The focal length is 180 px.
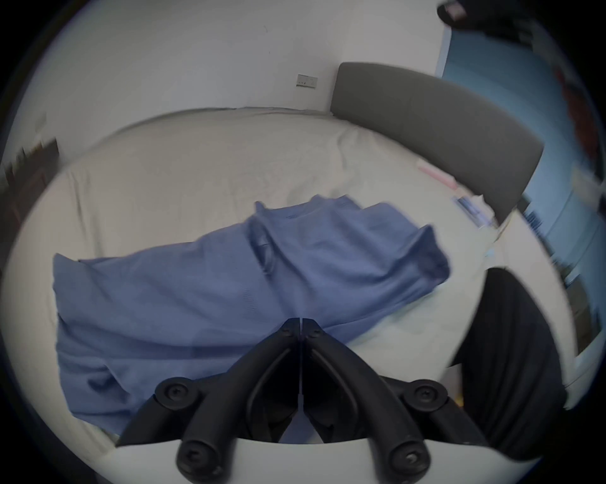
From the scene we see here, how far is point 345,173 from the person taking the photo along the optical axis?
0.36 meters

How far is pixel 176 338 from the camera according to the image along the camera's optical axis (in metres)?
0.10

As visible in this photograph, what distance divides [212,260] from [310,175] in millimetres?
242

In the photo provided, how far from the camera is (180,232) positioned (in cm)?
17.9

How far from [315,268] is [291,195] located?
0.14 m

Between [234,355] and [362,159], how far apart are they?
53.0 centimetres

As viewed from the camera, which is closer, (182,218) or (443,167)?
(182,218)

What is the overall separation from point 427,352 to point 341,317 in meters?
0.10

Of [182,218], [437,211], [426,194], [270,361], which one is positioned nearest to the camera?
[270,361]

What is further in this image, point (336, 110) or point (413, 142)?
point (336, 110)

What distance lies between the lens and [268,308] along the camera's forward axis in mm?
139

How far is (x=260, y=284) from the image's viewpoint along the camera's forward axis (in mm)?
149

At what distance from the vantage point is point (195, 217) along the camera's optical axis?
200 mm

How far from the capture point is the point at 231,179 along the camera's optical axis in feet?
0.89

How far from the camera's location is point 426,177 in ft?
1.76

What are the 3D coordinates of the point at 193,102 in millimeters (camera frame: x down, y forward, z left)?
(-927, 793, 721)

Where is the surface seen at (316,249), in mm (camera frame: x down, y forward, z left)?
(7, 183, -13)

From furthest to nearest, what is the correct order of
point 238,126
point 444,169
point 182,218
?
point 444,169 > point 238,126 > point 182,218

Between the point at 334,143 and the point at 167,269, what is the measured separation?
1.850 ft

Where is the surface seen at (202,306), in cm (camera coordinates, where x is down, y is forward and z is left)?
(5.3, 12.8, 8.4)

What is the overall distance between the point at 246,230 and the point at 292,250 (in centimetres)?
5.5

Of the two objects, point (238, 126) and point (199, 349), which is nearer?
point (199, 349)

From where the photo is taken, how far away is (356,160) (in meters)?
0.44
